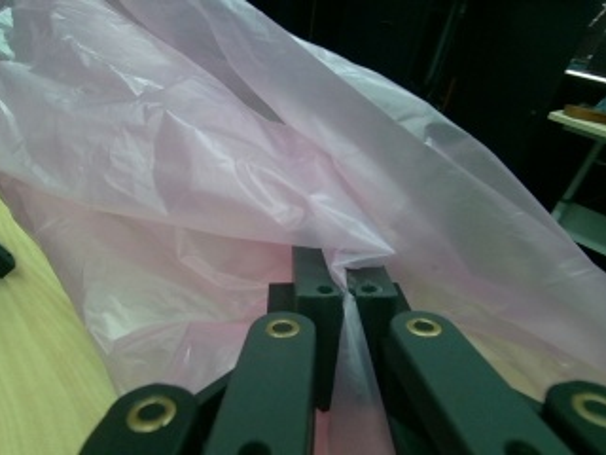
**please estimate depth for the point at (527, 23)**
57.7 in

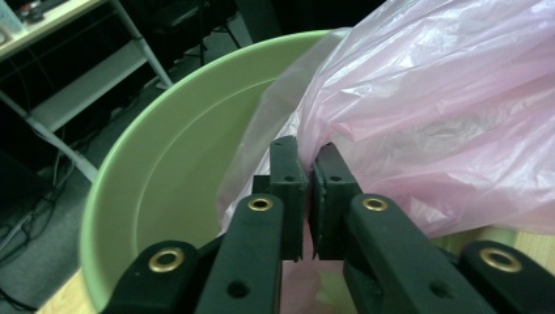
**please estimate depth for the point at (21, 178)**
51.0 in

